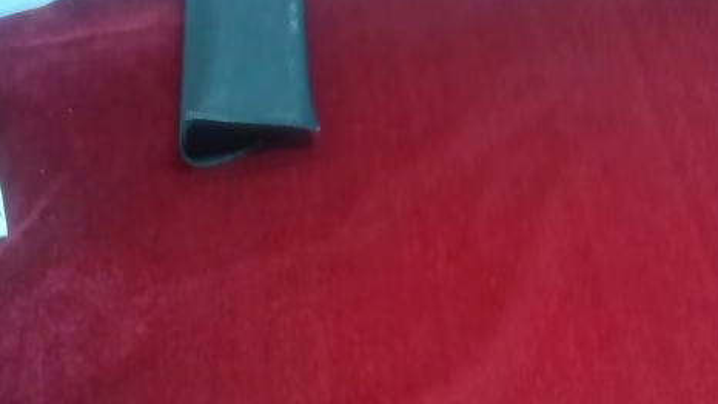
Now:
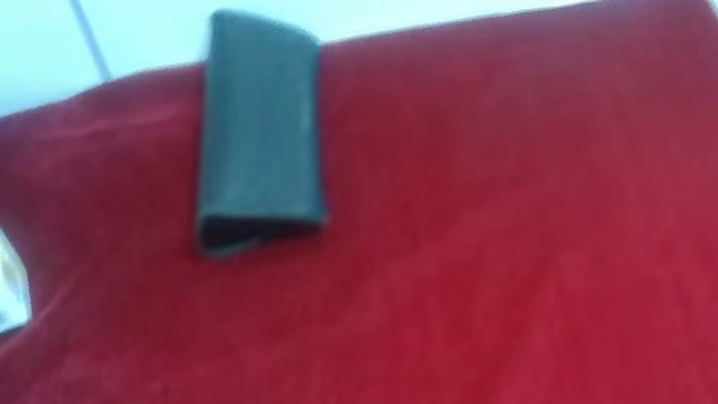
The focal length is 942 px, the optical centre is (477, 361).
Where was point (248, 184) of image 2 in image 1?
[238, 88]
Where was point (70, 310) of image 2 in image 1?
[50, 222]
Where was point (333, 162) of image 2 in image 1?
[327, 70]
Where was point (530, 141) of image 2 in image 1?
[536, 48]
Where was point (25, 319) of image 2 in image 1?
[3, 232]
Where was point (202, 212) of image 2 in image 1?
[186, 118]
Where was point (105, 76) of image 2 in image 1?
out of view
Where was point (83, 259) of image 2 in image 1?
[64, 170]
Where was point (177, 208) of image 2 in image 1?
[162, 118]
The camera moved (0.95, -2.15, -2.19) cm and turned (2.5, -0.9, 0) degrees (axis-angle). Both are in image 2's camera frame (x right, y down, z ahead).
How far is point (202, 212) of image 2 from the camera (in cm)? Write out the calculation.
Same point in image 1: (186, 118)
Lens distortion: small
Without the rotation = (186, 118) rotated by (-2.5, 0.9, 0) degrees = (205, 162)
Shift in y = 162 - 212 = -50 px
Pixels from centre = 162 - 361 = -199 px
Depth = (focal length * move down - pixels from centre * move ahead) / shift = (942 * (-2.15) - (-199) * (-2.19)) / (-50) = (-2025.3 - 435.81) / (-50) = -2461.11 / (-50) = 49.2 cm
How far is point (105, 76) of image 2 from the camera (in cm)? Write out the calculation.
Same point in image 1: out of view, so can't triangulate
Estimated depth ≈ 62.9 cm
